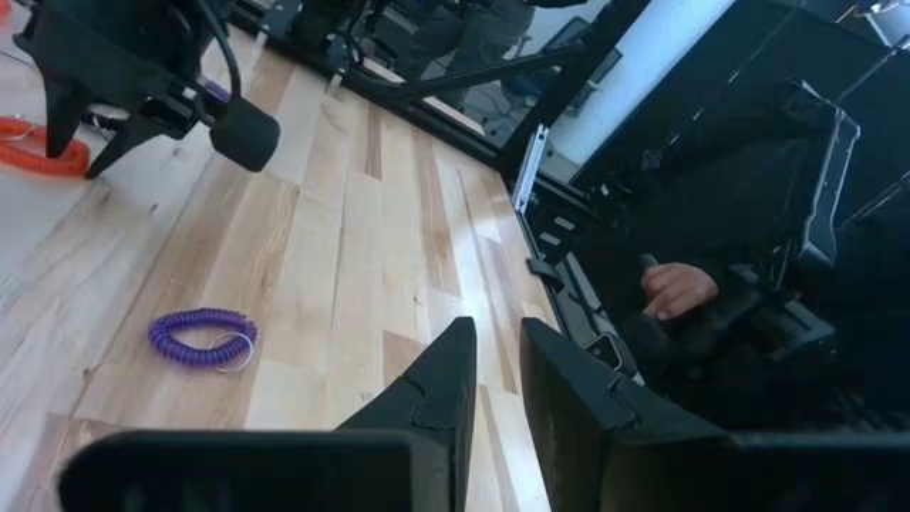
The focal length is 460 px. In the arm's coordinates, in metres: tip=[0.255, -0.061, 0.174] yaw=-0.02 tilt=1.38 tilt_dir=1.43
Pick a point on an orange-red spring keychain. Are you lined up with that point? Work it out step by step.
Orange-red spring keychain: pixel (51, 165)
Where the gripper would land, going straight down: below the picture
Offset right in the picture ≈ -0.221 m
Offset up in the picture ≈ 0.206 m
Picture right, in the arm's axes = (cos(yaw), sin(yaw)) = (cos(-0.02), sin(-0.02)) = (1.000, -0.020)
Picture up, in the arm's axes = (-sin(yaw), cos(yaw)) = (0.020, 1.000)
Move = offset right * picture right + offset up * picture up = -0.221 * (1.000, -0.020) + 0.206 * (0.020, 1.000) = (-0.217, 0.210) m
New position = tip + move = (0.255, -0.061) + (-0.217, 0.210) = (0.038, 0.149) m
Length of the move = sqrt((-0.217)^2 + 0.210^2) = 0.302 m
Lined up (within 0.02 m)? 0.302 >= 0.02, so no
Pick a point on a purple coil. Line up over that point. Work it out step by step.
Purple coil: pixel (206, 317)
Where the gripper would land, going straight down: below the picture
Offset right in the picture ≈ -0.087 m
Offset up in the picture ≈ 0.140 m
Picture right, in the arm's axes = (cos(yaw), sin(yaw)) = (cos(-0.02), sin(-0.02)) = (1.000, -0.020)
Picture up, in the arm's axes = (-sin(yaw), cos(yaw)) = (0.020, 1.000)
Move = offset right * picture right + offset up * picture up = -0.087 * (1.000, -0.020) + 0.140 * (0.020, 1.000) = (-0.084, 0.142) m
New position = tip + move = (0.255, -0.061) + (-0.084, 0.142) = (0.171, 0.081) m
Length of the move = sqrt((-0.084)^2 + 0.142^2) = 0.165 m
Lined up to begin with (within 0.02 m)? 0.165 >= 0.02, so no
